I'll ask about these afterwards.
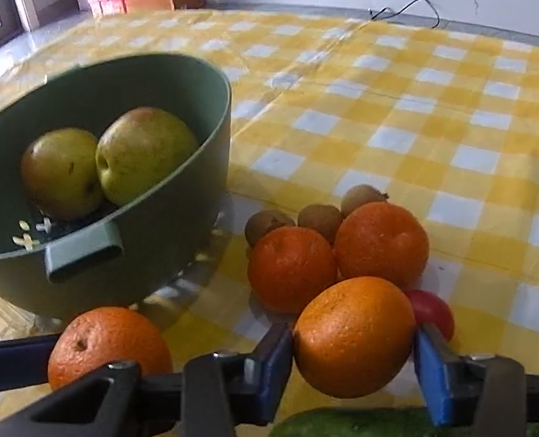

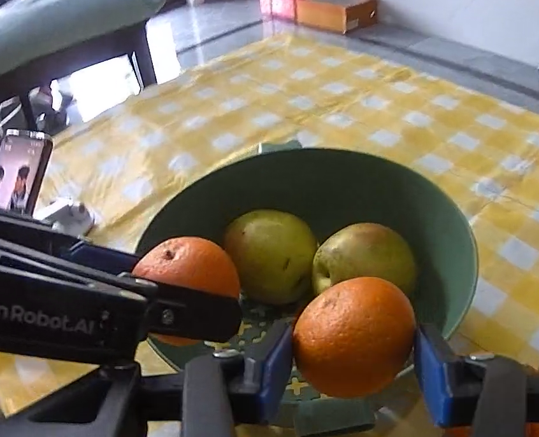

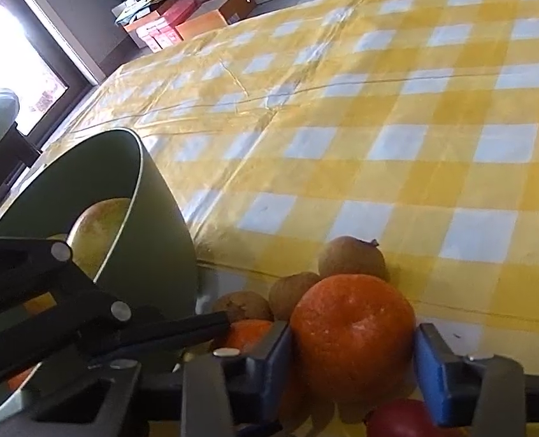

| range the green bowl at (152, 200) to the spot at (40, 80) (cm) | 288 |
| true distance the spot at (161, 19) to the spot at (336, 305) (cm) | 220 |
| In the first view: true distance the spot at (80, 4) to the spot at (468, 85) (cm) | 260 |
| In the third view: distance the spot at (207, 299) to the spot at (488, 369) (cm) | 19 |
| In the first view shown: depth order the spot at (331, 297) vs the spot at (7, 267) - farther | spot at (7, 267) |
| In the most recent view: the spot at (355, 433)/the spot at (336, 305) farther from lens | spot at (355, 433) |
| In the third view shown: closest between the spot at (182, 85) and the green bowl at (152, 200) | green bowl at (152, 200) |
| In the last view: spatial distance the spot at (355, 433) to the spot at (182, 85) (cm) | 43 |
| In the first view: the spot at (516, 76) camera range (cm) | 39 |
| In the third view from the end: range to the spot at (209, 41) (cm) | 54 |
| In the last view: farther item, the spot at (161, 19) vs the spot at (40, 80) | spot at (40, 80) |
